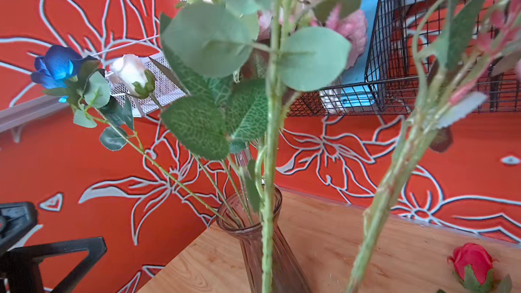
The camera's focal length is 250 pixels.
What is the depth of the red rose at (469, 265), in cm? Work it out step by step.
Physical span ~ 5.2 cm
Opposite edges: (458, 275), (487, 252)
Span in pixels = sqrt((487 - 458)**2 + (275 - 252)**2) = 37 px
Depth = focal length * physical span / span in pixels = 250 * 5.2 / 37 = 35.1 cm
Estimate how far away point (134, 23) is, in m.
0.580
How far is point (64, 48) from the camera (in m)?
0.299
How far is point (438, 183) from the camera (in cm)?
46.6
